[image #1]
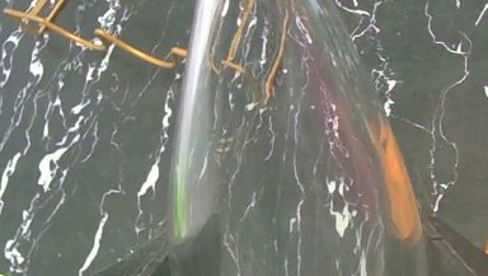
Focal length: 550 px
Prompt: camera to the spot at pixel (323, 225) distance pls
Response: 87 millimetres, roughly.

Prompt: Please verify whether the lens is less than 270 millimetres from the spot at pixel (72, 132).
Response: Nope

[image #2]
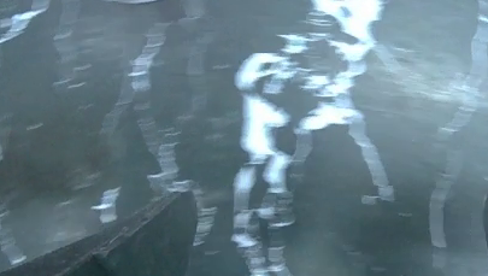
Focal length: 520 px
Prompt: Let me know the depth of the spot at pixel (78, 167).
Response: About 274 millimetres.

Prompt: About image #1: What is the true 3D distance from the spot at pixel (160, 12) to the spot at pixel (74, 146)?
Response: That's roughly 152 millimetres.

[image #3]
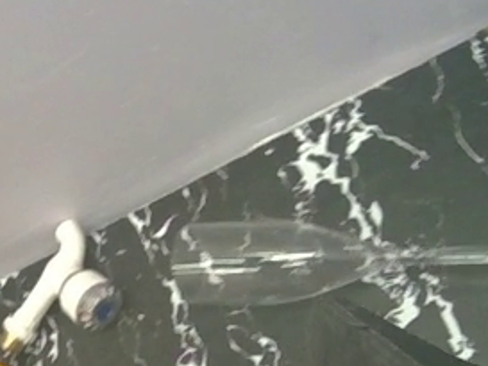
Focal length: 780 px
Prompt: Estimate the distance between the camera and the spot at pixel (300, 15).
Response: About 483 millimetres.

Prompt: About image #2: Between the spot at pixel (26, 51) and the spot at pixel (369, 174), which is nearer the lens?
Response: The closer one is the spot at pixel (369, 174).

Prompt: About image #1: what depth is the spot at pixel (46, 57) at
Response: Roughly 619 millimetres from the viewpoint.

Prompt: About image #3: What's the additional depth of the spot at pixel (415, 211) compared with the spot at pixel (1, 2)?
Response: Close to 116 millimetres.

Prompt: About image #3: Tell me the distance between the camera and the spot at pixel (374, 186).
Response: About 525 millimetres.

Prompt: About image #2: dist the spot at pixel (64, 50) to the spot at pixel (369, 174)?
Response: It's about 162 millimetres.

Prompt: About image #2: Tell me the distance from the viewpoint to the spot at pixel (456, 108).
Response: About 225 millimetres from the camera.

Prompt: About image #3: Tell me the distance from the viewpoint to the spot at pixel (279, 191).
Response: 547 millimetres or so.

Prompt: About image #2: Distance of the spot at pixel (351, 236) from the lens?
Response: Maybe 237 millimetres.

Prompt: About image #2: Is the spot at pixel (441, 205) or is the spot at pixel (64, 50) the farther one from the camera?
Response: The spot at pixel (64, 50) is further away.

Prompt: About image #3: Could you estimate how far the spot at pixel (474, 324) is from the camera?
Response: Roughly 473 millimetres from the viewpoint.

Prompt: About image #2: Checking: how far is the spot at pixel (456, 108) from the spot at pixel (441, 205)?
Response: Around 45 millimetres, point to point.

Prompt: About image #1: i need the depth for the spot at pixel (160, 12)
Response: Roughly 556 millimetres.

